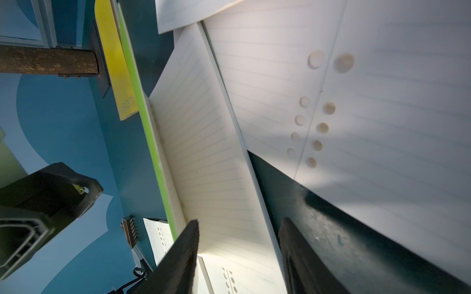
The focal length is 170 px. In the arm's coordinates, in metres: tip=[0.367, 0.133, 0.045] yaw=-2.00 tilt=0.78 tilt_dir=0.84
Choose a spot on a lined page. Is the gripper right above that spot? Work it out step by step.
Lined page: at (209, 165)
Spot straight below the gripper: (269, 206)
Error right in the image ≈ -0.066 m
Error up in the image ≈ 0.013 m
Image right, in the arm's axes = (cos(yaw), sin(yaw)) = (cos(-2.00), sin(-2.00)) = (-0.416, -0.909)
Image up, in the arm's axes = (-sin(yaw), cos(yaw)) = (0.909, -0.416)
Move = error right × image right + error up × image up = -0.066 × (-0.416, -0.909) + 0.013 × (0.909, -0.416) = (0.039, 0.055) m
Goal = tip + move = (0.367, 0.133) + (0.039, 0.055) = (0.406, 0.188) m
Distance to move = √(0.039² + 0.055²) = 0.067 m
Lined up (within 0.02 m)? 0.067 ≥ 0.02, so no
